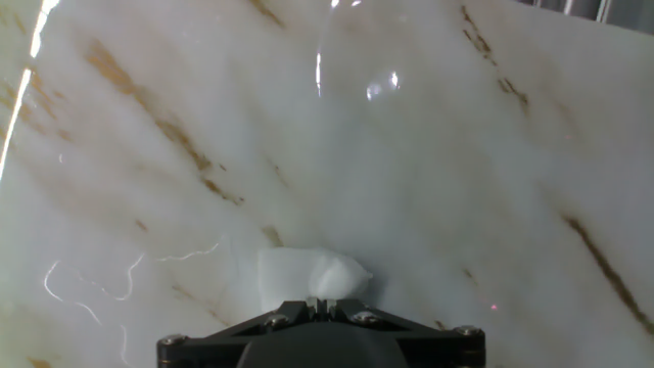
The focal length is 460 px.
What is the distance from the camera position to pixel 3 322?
0.801ft
